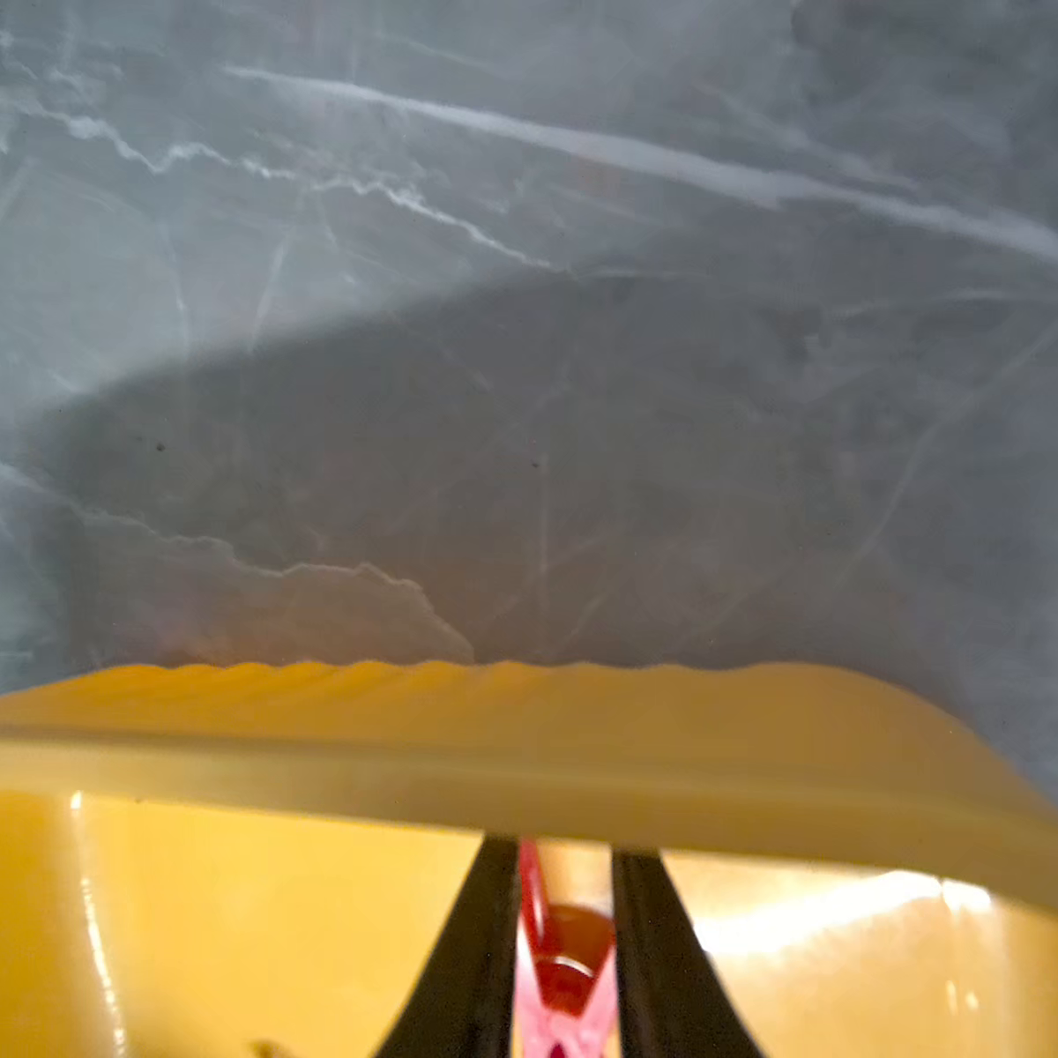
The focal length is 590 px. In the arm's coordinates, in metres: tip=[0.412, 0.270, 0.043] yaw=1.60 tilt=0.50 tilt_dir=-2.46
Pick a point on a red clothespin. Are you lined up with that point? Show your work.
Red clothespin: at (557, 971)
Going straight down, the gripper lands at: (550, 853)
Offset right in the picture: about -0.006 m
Offset up in the picture: about -0.040 m
Picture right, in the arm's axes = (cos(yaw), sin(yaw)) = (cos(1.60), sin(1.60)) = (-0.029, 1.000)
Picture up, in the arm's axes = (-sin(yaw), cos(yaw)) = (-1.000, -0.029)
Move = offset right * picture right + offset up * picture up = -0.006 * (-0.029, 1.000) + (-0.040) * (-1.000, -0.029) = (0.040, -0.005) m
New position = tip + move = (0.412, 0.270) + (0.040, -0.005) = (0.452, 0.265) m
Distance to move = sqrt(0.040^2 + (-0.005)^2) = 0.040 m
Lined up (within 0.02 m)? 0.040 >= 0.02, so no
